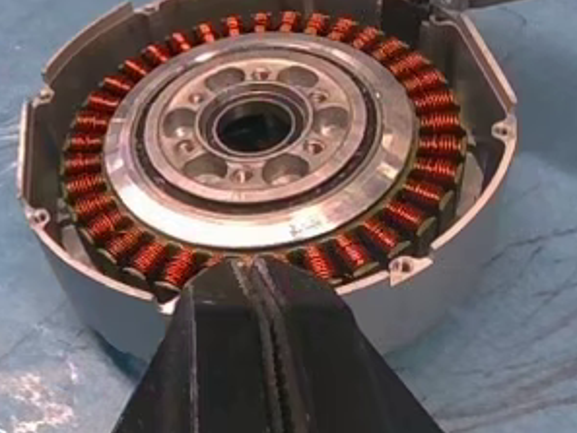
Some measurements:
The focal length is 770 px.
Query: Camera distance of point column 80, row 245 in mm? No need to be exact.
Result: 145 mm.
Query: Give me the range from the camera to the housing at column 269, row 148. (Unit: mm) No need to be exact.
Result: 161 mm.
Query: what depth is point column 422, row 352 at
(Unit: mm) No need to be exact.
Result: 153 mm.
